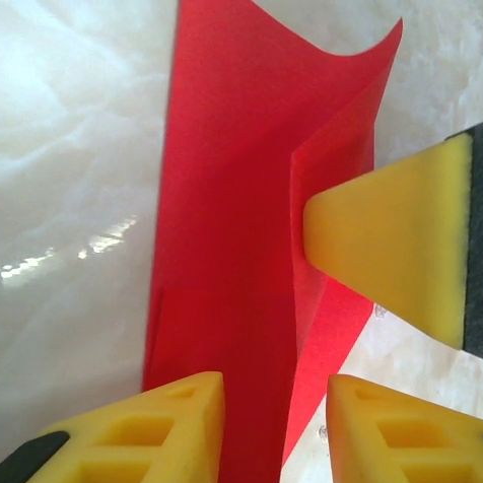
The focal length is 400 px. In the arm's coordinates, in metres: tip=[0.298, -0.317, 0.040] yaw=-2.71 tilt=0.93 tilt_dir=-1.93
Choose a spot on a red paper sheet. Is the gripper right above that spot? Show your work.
Red paper sheet: at (272, 114)
Going straight down, the gripper lands at: (217, 378)
Offset right in the picture: about 0.017 m
Offset up in the picture: about 0.082 m
Picture right, in the arm's axes = (cos(yaw), sin(yaw)) = (cos(-2.71), sin(-2.71)) = (-0.908, -0.418)
Picture up, in the arm's axes = (-sin(yaw), cos(yaw)) = (0.418, -0.908)
Move = offset right * picture right + offset up * picture up = 0.017 * (-0.908, -0.418) + 0.082 * (0.418, -0.908) = (0.019, -0.082) m
New position = tip + move = (0.298, -0.317) + (0.019, -0.082) = (0.317, -0.399) m
Length of the move = sqrt(0.019^2 + (-0.082)^2) = 0.084 m
Lined up (within 0.02 m)? 0.084 >= 0.02, so no
